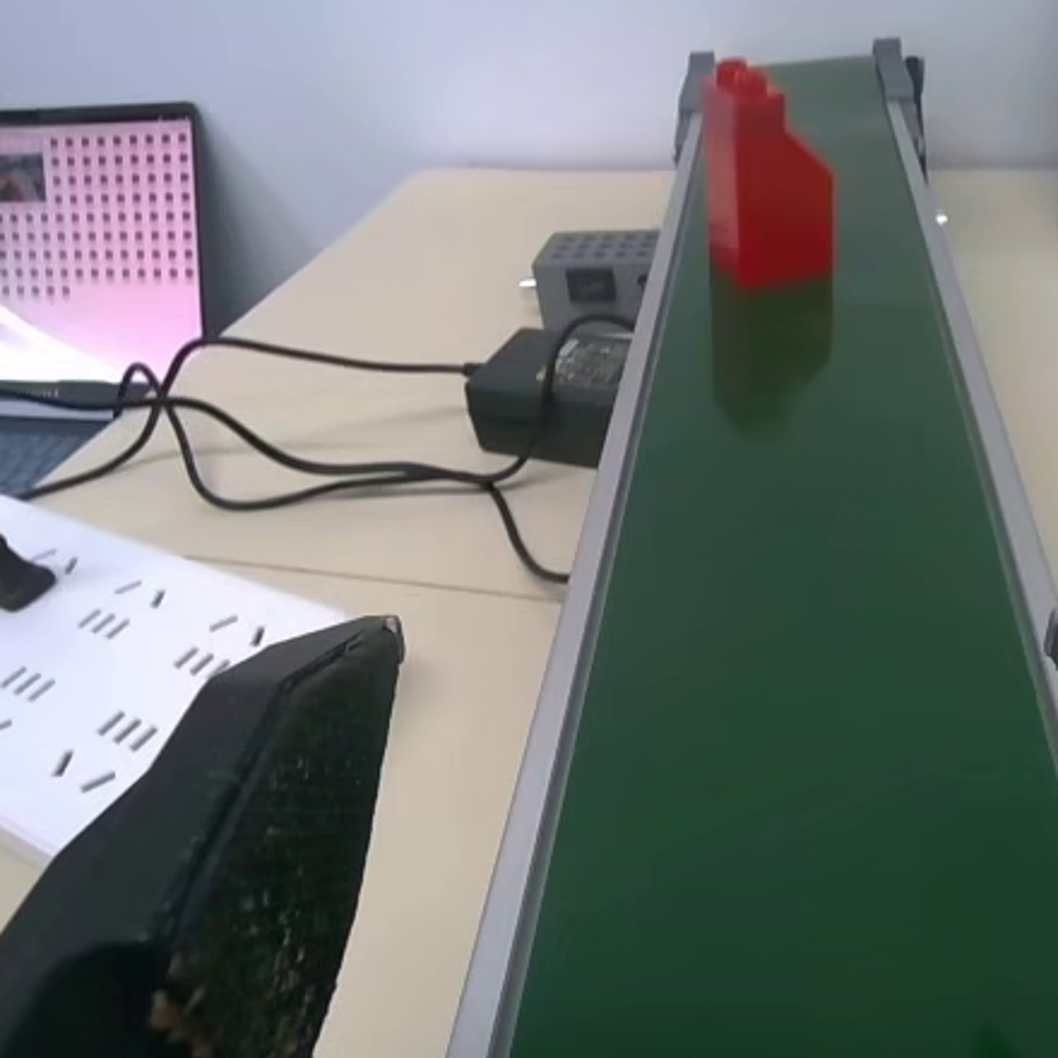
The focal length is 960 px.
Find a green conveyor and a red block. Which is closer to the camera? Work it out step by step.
Green conveyor: pixel (809, 910), depth ≈ 14.4 cm
Red block: pixel (765, 181), depth ≈ 29.5 cm
Comparison: 14.4 < 29.5
Closer: green conveyor
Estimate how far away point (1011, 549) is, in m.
0.201
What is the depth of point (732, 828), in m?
0.157
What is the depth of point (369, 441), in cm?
41.8
